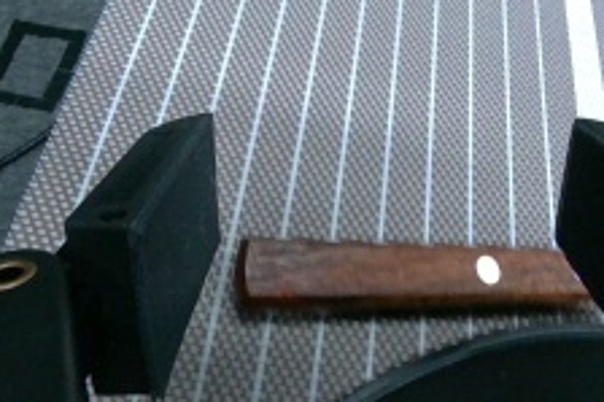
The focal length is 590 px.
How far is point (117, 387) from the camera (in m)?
0.075
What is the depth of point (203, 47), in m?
0.176
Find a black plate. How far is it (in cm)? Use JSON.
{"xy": [532, 395], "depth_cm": 12.1}
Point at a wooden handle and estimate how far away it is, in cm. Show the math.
Pixel: (295, 273)
Edge pixels: (412, 309), (415, 247)
Apparent size = sqrt((415 - 412)**2 + (309 - 247)**2) = 62 px
True size ~ 1.5 cm
Distance = focal length * true size / apparent size = 590 * 1.5 / 62 = 14.3 cm
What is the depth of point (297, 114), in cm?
17.1
